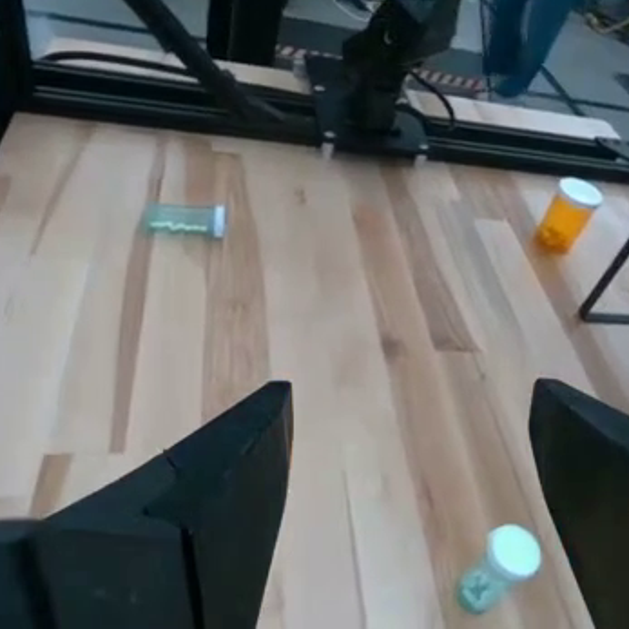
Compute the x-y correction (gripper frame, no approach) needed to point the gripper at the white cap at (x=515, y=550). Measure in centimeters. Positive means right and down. [6.8, 16.4]
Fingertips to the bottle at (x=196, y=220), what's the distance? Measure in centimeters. 43.6
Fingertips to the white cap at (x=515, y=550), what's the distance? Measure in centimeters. 22.4
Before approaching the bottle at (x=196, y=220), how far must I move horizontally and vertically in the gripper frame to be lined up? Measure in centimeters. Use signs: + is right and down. [-15.3, 5.4]
